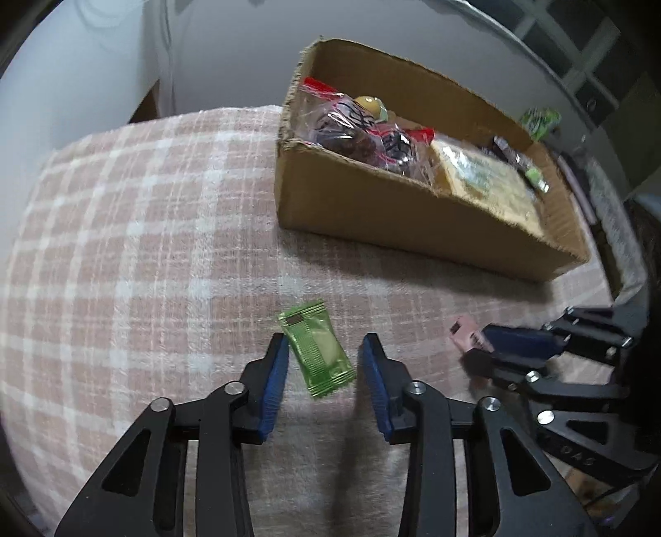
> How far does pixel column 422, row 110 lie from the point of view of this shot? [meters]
0.198 meters
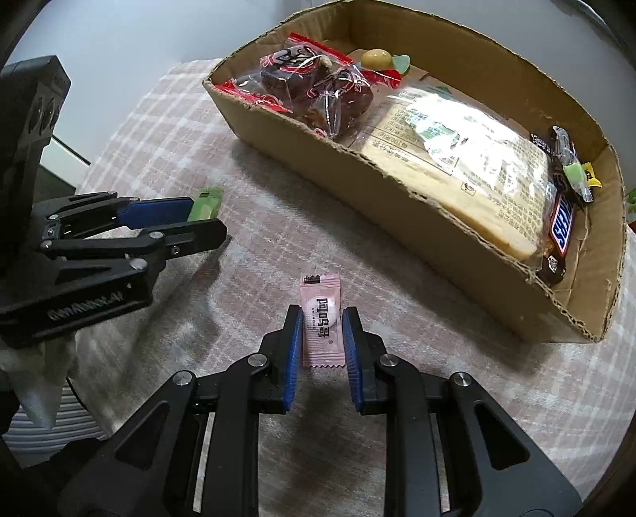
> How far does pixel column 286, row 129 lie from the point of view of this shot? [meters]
0.093 meters
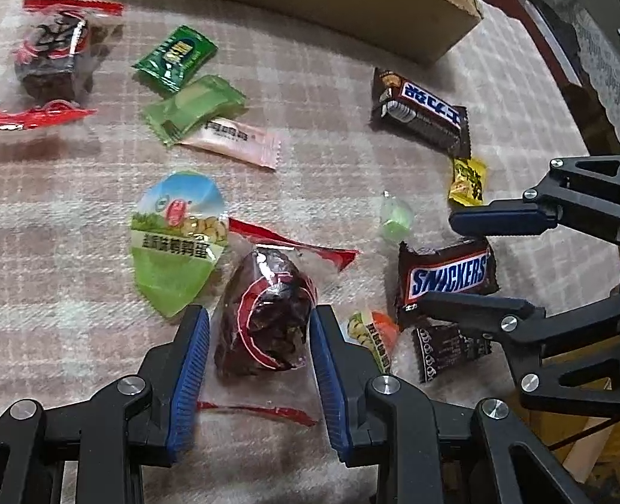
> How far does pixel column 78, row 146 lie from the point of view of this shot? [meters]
0.125 meters
